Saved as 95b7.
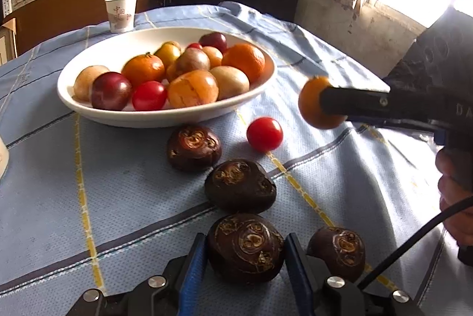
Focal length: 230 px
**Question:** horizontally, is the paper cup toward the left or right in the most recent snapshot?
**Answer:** left

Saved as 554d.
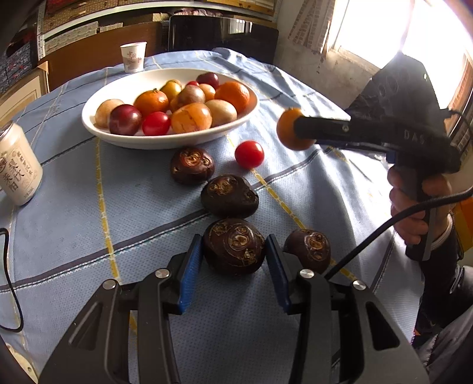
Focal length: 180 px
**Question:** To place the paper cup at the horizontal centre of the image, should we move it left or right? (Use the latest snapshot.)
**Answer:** right

